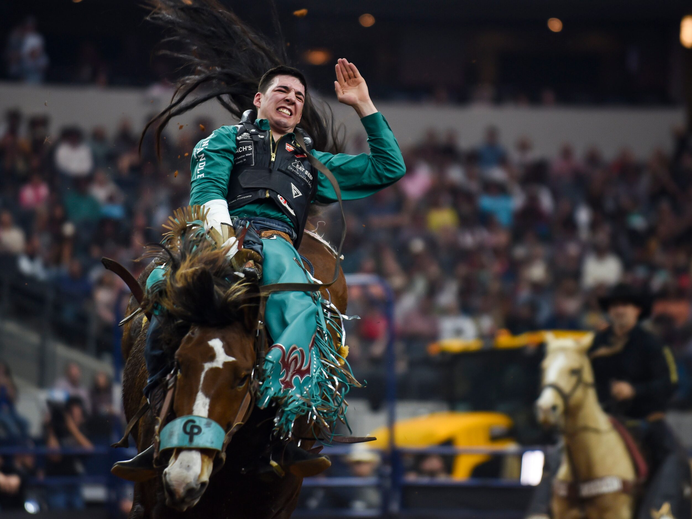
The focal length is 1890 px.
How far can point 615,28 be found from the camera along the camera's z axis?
38.3 meters

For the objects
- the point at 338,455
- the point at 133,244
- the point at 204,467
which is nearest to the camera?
the point at 204,467

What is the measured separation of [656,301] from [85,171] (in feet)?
27.0

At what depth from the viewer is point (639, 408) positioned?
14.4m

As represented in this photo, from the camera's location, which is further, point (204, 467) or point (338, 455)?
point (338, 455)

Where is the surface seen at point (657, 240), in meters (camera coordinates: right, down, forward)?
(4.92, -0.30, 29.83)

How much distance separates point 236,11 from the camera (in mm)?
11546

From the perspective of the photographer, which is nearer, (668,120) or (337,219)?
(337,219)

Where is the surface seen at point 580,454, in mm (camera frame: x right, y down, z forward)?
(1732, 1442, 13931)

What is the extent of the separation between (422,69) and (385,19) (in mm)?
2531

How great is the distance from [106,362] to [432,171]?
10175 millimetres

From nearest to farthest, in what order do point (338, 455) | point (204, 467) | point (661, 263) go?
1. point (204, 467)
2. point (338, 455)
3. point (661, 263)

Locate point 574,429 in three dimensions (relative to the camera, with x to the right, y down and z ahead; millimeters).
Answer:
(1702, 1265, 14072)

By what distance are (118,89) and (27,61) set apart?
1629 mm

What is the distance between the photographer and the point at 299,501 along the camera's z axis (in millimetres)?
18125

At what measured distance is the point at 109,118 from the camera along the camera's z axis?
31075 millimetres

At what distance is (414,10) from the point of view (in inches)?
1348

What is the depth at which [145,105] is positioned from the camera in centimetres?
3154

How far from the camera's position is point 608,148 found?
35.3 m

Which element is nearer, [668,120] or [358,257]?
[358,257]

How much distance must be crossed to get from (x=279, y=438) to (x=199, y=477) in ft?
3.51

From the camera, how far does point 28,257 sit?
2386cm

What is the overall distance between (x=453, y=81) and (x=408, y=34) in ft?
4.51
